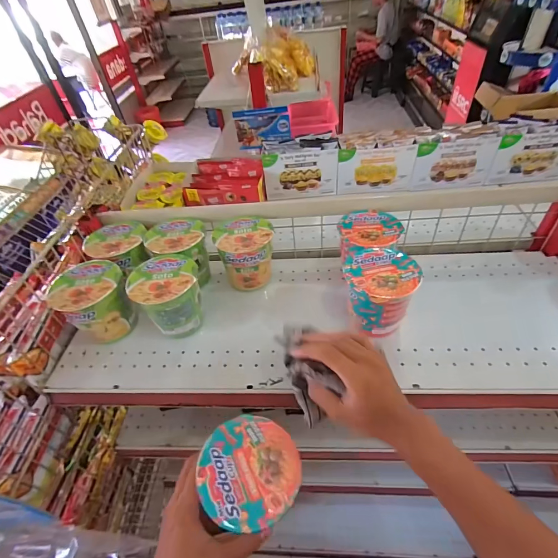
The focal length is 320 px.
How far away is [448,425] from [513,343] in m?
0.261

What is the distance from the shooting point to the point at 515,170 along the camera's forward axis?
0.752 m

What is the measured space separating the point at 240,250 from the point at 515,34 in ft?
7.922

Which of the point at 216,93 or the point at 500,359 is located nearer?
the point at 500,359

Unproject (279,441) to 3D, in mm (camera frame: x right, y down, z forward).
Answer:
(0, 184, 363)

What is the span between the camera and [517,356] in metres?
0.476

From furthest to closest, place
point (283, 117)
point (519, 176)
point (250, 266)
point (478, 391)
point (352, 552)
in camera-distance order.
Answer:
point (283, 117), point (352, 552), point (519, 176), point (250, 266), point (478, 391)

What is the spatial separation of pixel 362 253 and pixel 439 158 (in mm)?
405

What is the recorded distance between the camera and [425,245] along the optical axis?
2.134 feet

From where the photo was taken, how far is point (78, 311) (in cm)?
47.4

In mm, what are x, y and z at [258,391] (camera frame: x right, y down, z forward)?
(-31, 168, 477)

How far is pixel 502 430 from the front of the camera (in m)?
0.626

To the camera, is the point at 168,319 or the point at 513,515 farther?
the point at 168,319

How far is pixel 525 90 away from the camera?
2.106 metres

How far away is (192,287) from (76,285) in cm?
18.7

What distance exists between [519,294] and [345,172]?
1.465 ft

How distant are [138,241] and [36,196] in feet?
5.510

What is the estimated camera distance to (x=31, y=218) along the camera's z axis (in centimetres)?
178.4

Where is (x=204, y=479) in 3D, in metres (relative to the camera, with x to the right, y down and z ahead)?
(-0.078, 0.208, 0.333)

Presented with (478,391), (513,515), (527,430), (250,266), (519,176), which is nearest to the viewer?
(513,515)

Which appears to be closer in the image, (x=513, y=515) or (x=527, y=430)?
(x=513, y=515)

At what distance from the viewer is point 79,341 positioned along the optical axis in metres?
0.557

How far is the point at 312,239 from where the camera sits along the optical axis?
0.726 m
